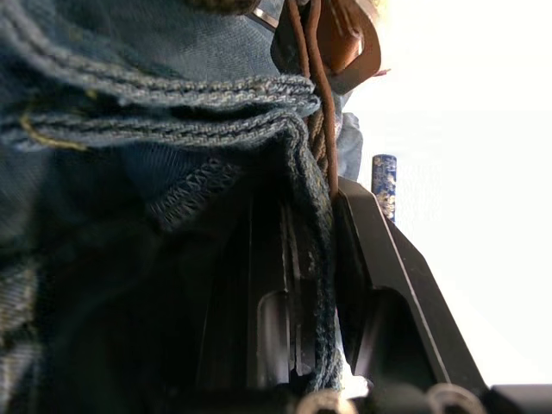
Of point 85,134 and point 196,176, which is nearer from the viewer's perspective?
point 85,134

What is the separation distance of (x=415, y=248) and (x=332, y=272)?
17 mm

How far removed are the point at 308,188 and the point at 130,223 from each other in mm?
56

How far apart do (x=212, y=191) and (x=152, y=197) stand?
0.059 ft

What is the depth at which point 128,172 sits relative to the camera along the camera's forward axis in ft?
0.30

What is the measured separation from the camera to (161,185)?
92 mm

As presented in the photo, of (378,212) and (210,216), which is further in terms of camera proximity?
(210,216)

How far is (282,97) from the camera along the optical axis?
6.6 centimetres

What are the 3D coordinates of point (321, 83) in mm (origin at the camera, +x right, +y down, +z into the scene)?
(10, -27, 75)

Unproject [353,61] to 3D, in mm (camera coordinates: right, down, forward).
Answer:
(22, -40, 96)

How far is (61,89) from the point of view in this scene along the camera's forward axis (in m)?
0.06

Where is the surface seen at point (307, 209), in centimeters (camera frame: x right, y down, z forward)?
(0.7, 0.1, 7.1)

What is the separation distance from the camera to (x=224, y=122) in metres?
0.06

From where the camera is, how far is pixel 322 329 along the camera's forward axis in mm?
69

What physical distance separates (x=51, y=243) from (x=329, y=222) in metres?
0.07

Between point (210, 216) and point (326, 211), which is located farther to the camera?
point (210, 216)

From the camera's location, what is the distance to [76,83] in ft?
0.19

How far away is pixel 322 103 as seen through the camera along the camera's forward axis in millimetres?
76

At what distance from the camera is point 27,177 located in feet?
0.24
